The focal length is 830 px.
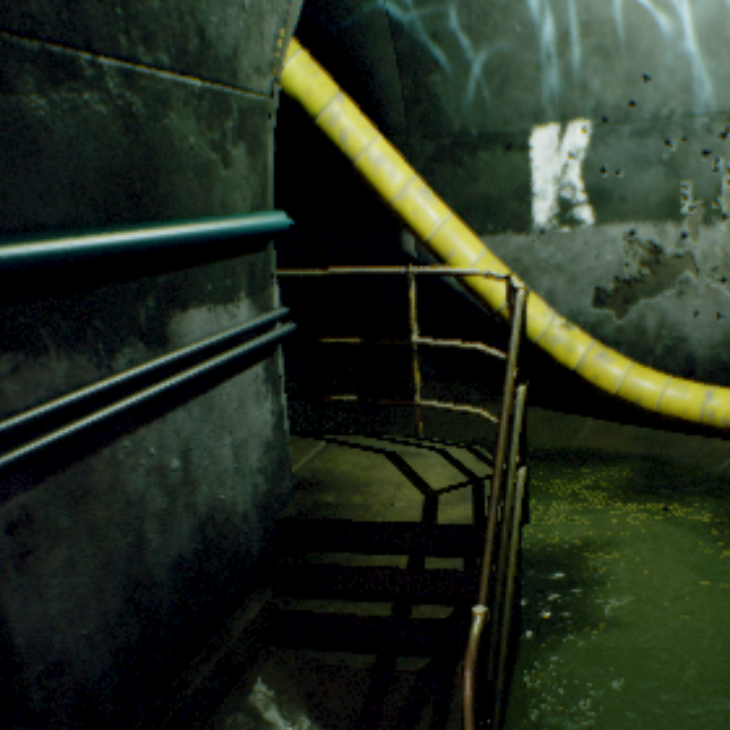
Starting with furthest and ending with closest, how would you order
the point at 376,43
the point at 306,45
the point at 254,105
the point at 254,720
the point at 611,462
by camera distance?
the point at 306,45, the point at 376,43, the point at 611,462, the point at 254,105, the point at 254,720

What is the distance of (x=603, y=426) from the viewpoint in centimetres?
855

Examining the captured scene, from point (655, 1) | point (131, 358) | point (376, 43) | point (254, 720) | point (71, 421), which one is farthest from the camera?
point (376, 43)

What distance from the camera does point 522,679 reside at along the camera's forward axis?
14.6 ft

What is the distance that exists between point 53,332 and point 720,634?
14.0ft

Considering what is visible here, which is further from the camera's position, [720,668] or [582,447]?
[582,447]

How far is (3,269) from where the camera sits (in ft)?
8.40

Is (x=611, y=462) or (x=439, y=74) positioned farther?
(x=439, y=74)

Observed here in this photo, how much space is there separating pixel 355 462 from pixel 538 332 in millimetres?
3234

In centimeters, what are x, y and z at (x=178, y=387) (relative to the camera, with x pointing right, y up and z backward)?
(-77, -12, -357)

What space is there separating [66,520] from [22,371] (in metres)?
0.56

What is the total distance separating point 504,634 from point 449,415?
219 inches

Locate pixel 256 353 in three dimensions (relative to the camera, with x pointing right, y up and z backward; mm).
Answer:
(-575, 28, -4651)

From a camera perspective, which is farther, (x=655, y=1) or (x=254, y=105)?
(x=655, y=1)

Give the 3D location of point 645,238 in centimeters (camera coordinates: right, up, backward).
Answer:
(277, 118, -838)

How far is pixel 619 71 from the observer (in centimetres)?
803

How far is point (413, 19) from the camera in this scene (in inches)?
330

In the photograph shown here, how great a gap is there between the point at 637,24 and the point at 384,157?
2436 millimetres

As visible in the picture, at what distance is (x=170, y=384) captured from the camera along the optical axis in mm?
3496

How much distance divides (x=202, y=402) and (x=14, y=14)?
177cm

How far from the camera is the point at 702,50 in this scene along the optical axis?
24.5ft

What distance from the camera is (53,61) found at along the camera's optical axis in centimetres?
294

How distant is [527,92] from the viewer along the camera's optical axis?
336 inches
